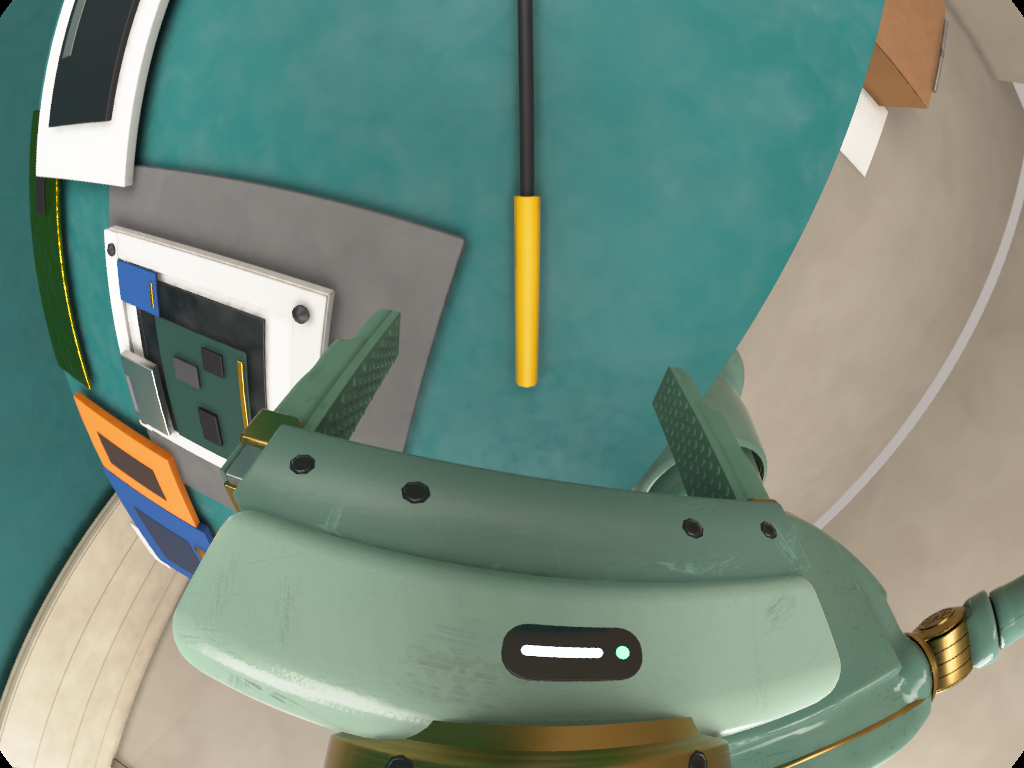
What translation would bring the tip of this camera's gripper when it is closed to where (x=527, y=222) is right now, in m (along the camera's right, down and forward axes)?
(0.001, -0.099, 0.088)

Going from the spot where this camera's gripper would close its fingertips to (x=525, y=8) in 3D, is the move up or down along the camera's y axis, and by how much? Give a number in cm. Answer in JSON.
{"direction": "up", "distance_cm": 23.1}

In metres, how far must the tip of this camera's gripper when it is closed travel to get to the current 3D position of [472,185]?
0.163

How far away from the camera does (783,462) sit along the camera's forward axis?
4.552 feet

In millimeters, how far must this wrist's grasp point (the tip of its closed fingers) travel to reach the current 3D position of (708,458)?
77

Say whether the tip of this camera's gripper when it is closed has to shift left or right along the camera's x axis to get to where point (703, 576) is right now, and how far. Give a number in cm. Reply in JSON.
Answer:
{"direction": "right", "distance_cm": 2.3}

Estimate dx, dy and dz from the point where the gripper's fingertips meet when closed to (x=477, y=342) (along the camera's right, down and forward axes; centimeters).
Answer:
(-3.8, -2.4, 15.9)

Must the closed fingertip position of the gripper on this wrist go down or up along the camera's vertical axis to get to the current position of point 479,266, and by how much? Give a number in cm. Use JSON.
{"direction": "up", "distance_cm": 7.8}

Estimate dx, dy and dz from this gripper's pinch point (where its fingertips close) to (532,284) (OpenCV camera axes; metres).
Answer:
(0.005, -0.061, 0.113)

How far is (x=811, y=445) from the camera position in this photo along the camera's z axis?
133.1cm

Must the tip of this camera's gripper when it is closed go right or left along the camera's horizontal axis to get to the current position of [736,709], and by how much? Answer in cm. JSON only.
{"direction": "right", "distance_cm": 2.2}

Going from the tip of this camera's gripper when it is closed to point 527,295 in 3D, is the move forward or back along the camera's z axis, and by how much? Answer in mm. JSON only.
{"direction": "forward", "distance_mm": 116}

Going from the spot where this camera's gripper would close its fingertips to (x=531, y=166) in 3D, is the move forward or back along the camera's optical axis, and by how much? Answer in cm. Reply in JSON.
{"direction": "forward", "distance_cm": 7.1}

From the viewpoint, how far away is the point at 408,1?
162mm

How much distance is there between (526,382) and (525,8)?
28.3 centimetres

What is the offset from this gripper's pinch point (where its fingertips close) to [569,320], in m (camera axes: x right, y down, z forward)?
(0.036, -0.040, 0.144)

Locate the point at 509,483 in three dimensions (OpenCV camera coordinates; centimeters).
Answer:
(0.0, 1.7, 6.5)

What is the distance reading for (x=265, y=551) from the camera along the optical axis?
42 mm
